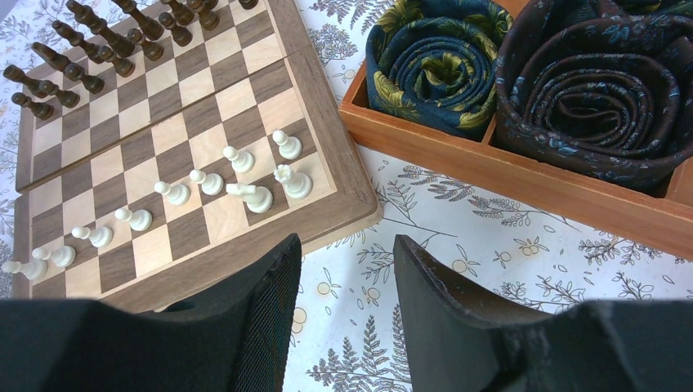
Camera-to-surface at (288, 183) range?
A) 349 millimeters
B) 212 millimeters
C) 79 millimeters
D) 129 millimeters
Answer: B)
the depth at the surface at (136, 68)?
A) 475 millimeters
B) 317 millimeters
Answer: B)
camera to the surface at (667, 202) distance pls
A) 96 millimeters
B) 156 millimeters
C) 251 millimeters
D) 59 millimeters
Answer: B)
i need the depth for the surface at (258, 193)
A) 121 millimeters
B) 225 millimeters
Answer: B)
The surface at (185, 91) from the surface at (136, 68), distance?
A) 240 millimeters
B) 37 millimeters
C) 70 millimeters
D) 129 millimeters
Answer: C)
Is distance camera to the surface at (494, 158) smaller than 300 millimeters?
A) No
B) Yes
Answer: B)
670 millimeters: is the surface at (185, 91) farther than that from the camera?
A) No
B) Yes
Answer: A)
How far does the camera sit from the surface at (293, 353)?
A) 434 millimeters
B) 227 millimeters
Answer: B)
